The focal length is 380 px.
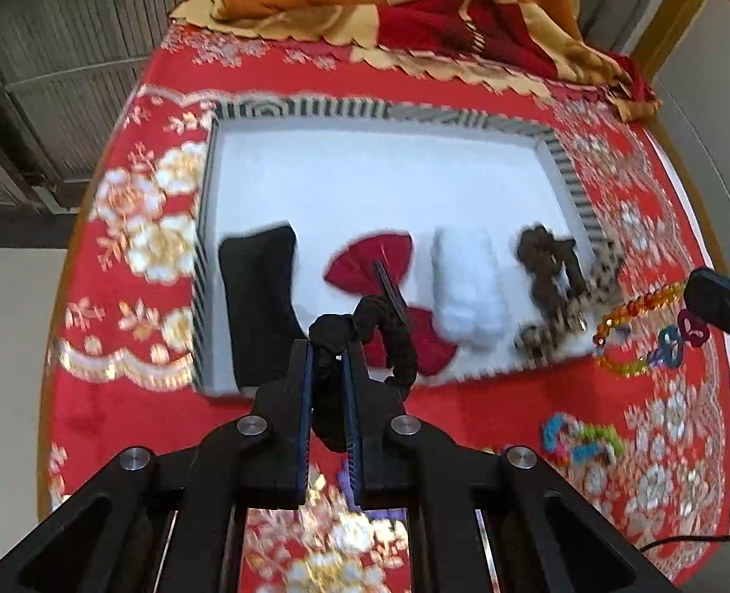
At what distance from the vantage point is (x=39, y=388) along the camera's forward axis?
32.69 inches

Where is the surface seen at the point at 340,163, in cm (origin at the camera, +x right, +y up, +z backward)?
(-1.9, 11.1, -30.3)

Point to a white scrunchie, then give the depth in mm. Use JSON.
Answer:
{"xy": [466, 292], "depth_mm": 238}

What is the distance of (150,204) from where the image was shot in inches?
10.15

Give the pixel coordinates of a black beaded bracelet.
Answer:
[393,332]

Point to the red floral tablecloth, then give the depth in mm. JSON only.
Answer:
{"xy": [132, 230], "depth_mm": 245}

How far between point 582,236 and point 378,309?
26.9 centimetres

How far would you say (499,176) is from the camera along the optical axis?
0.334 meters

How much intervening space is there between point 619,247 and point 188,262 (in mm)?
341

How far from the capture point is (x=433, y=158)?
0.325m

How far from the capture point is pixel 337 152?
30.6 cm

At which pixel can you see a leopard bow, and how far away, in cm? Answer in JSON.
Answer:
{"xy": [596, 285], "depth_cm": 27.6}

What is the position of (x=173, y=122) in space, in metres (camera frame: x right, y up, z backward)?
(-0.175, 0.160, -0.291)

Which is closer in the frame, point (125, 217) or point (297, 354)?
point (297, 354)

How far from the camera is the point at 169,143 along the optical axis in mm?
283

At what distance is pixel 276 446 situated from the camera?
0.077 m

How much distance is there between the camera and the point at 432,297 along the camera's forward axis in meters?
0.275

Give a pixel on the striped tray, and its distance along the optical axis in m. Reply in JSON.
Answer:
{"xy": [378, 112], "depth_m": 0.300}

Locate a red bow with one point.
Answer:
(383, 285)

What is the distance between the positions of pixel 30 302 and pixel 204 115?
1157 millimetres

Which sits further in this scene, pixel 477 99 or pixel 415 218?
pixel 477 99

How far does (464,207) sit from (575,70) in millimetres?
372

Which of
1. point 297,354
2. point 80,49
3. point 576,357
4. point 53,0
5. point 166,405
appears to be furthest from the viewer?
point 80,49
